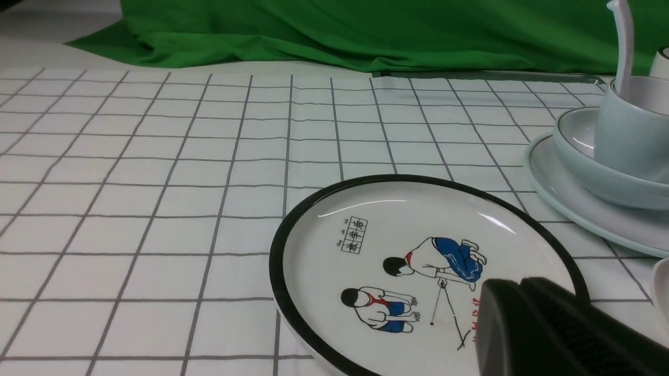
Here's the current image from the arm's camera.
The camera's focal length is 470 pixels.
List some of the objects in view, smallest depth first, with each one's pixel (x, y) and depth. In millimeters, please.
1. white plate with black rim: [384, 275]; 300 mm
2. white dish: [646, 232]; 348 mm
3. light blue cup: [631, 137]; 348 mm
4. white spoon: [623, 35]; 351 mm
5. light blue bowl: [574, 131]; 410 mm
6. green cloth: [555, 36]; 605 mm

